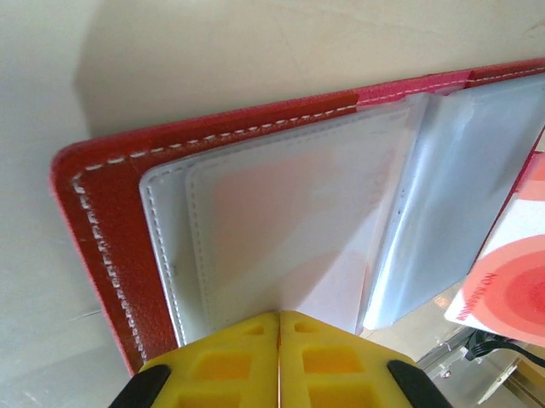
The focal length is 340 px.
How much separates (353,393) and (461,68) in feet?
0.28

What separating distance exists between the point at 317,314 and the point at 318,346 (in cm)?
3.7

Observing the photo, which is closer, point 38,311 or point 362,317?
point 38,311

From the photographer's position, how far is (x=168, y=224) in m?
0.06

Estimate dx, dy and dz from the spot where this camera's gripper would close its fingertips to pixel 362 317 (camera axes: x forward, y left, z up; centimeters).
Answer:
(3.5, -3.3, -0.9)

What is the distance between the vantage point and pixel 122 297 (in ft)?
0.21

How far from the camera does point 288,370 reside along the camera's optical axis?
0.201 feet

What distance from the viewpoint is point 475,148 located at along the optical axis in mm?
99

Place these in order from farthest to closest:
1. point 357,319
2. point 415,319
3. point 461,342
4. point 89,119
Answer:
point 461,342, point 415,319, point 357,319, point 89,119

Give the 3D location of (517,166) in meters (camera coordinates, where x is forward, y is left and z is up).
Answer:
(0.124, -0.092, 0.014)

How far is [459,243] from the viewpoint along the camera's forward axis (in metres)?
0.13

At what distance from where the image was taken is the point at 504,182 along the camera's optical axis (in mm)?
125

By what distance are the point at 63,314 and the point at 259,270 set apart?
1.62 inches

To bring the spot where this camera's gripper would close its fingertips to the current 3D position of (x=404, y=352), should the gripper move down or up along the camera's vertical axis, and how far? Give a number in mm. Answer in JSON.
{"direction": "down", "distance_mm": 61}

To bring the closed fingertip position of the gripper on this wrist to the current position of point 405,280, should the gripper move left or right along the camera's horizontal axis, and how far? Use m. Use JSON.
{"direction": "right", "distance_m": 0.047}

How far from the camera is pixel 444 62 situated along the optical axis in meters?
0.09

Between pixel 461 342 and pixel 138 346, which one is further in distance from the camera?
pixel 461 342

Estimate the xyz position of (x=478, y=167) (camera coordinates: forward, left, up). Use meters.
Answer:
(0.107, -0.066, 0.012)

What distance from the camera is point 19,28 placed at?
41 millimetres

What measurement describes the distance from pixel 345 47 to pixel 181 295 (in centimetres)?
6.2

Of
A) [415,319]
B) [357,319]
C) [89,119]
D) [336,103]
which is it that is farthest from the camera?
[415,319]

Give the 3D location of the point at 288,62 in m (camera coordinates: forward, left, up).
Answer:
(0.062, -0.003, 0.026)

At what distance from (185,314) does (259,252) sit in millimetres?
22

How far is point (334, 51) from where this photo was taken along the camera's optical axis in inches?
2.62

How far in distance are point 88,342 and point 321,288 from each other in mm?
61

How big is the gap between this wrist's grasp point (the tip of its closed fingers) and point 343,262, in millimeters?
27
